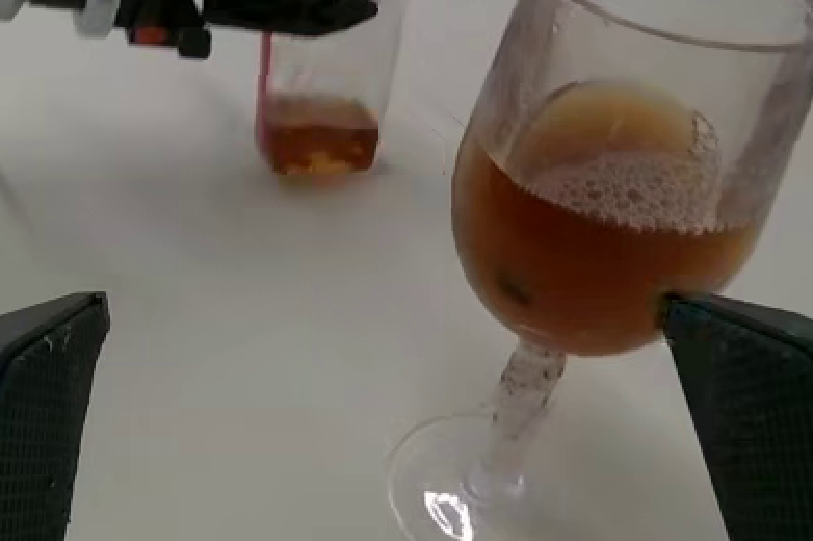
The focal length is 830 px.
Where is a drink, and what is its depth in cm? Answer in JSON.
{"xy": [587, 221], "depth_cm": 17.1}
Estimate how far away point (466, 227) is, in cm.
19.7
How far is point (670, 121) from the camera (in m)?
0.160
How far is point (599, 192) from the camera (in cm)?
16.9
